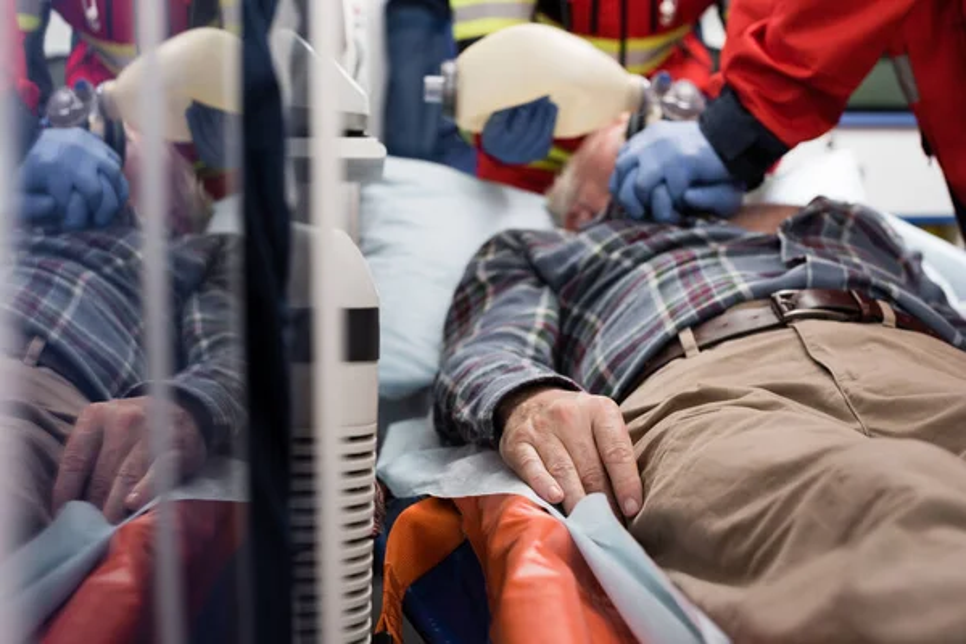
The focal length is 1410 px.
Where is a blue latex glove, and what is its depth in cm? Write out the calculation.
Location: (673, 176)
Opposite edges: (615, 165), (743, 189)
Apparent size = √((743 - 615)² + (189 - 165)²) = 130 px
True size ≈ 15.0 cm
Depth = focal length × true size / apparent size = 1410 × 15.0 / 130 = 162.7 cm
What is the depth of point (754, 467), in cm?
101.3
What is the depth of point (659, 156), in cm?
162.2
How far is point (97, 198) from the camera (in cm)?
78.4
